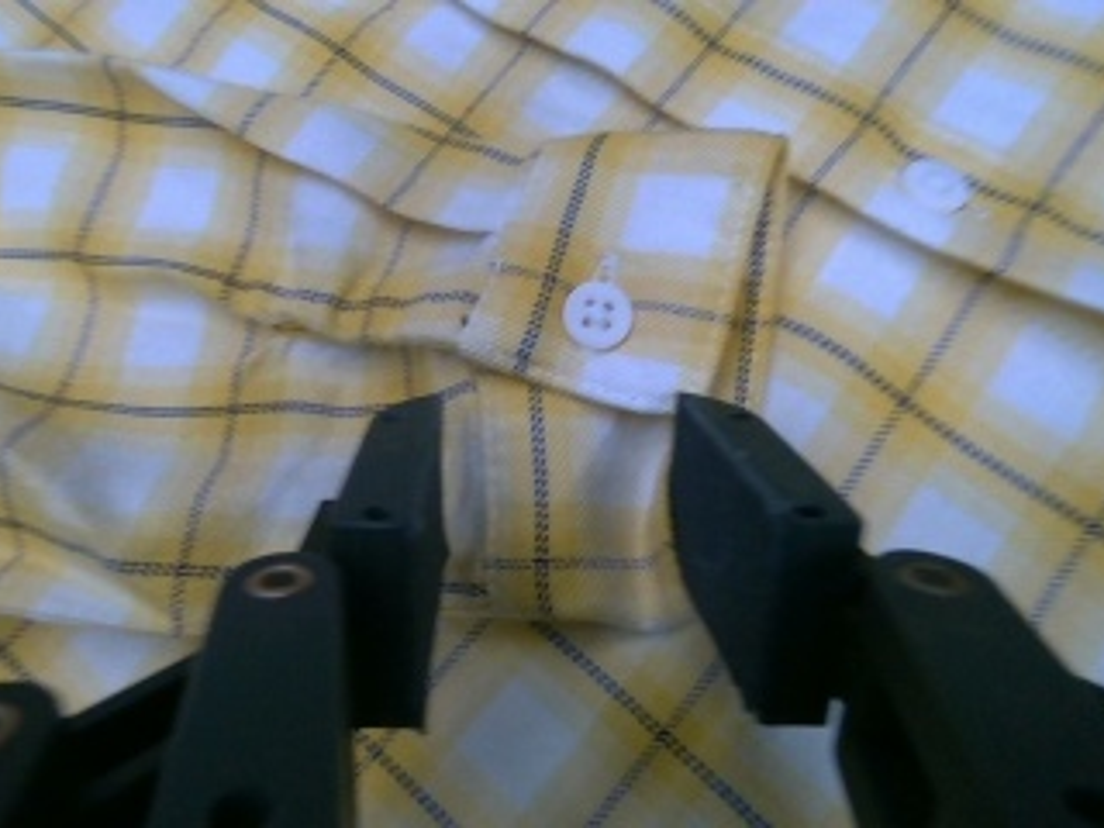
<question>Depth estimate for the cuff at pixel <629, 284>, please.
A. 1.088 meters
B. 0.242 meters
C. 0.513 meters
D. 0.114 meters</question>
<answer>D</answer>
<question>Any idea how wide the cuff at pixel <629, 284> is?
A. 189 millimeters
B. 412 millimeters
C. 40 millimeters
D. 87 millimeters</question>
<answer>C</answer>
